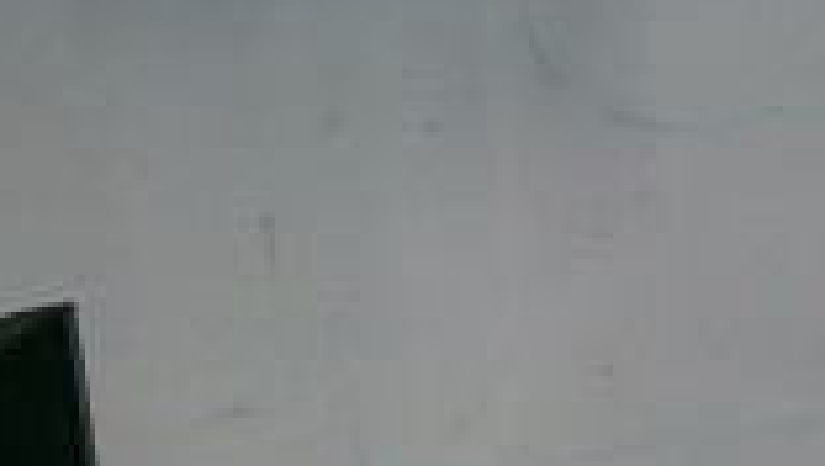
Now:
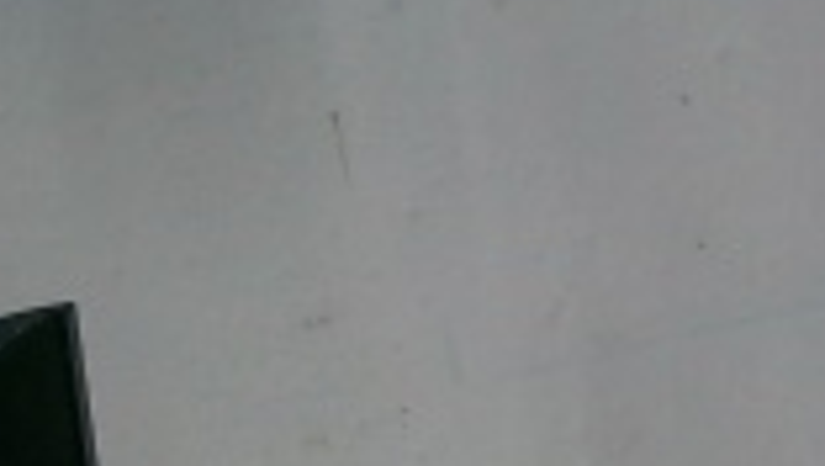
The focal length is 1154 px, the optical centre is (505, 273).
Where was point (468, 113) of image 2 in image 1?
[395, 228]
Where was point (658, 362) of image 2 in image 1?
out of view
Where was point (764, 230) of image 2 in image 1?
[669, 362]
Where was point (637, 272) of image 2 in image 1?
[545, 392]
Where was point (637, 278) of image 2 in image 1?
[544, 397]
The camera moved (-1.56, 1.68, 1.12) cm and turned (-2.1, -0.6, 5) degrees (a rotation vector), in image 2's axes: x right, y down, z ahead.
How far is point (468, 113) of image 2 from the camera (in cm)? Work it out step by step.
Match in image 1: (395, 228)
Lens distortion: small
With the camera's turn undone = (395, 228) rotated by (2.1, 0.6, -5) degrees = (402, 195)
Parallax in y = 195 - 113 = 82 px
Pixels from centre = 195 - 273 = -78 px
Depth = (focal length × move down - pixels from centre × move ahead) / parallax = (1154 × 1.68 - (-78) × 1.12) / 82 = (1938.72 - (-87.36)) / 82 = 2026.08 / 82 = 24.7 cm
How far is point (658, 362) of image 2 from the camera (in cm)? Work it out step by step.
Match in image 1: out of view, so can't triangulate
Estimated depth ≈ 26.0 cm
